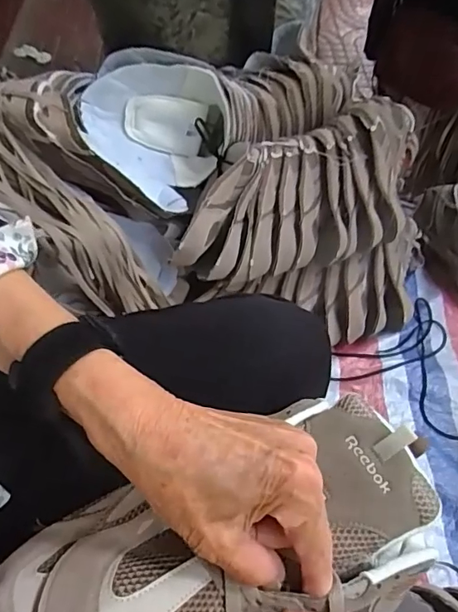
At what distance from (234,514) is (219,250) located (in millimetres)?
565

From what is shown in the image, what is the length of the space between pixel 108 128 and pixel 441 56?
63.9 centimetres

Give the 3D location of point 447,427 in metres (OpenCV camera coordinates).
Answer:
(0.390, 0.220, 0.841)

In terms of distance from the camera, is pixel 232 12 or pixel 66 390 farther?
pixel 232 12

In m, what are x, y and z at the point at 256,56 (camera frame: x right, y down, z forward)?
(0.051, -0.442, 0.936)

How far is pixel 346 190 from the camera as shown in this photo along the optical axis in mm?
820

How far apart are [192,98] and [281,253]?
0.325m

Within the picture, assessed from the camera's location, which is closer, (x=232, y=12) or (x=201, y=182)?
(x=201, y=182)

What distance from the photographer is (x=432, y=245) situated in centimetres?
105.8

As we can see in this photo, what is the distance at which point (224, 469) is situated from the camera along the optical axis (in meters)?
0.215

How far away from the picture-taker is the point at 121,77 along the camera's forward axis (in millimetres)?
821

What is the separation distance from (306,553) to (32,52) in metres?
1.745

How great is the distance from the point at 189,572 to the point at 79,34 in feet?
5.482

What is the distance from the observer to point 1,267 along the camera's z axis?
0.252m

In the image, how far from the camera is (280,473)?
0.217 metres

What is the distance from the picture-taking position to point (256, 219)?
0.753 m

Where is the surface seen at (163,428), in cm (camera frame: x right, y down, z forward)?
(-3.0, 5.8, 22.2)

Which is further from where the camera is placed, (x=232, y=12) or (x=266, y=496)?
(x=232, y=12)

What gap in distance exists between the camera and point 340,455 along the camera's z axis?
28.2 centimetres

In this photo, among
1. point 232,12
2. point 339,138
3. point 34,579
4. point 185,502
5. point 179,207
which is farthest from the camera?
point 232,12

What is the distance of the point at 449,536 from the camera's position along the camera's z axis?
2.354 feet

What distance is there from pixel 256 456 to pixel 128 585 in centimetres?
9.5

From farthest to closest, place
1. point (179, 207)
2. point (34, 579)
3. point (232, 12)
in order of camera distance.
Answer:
point (232, 12), point (179, 207), point (34, 579)
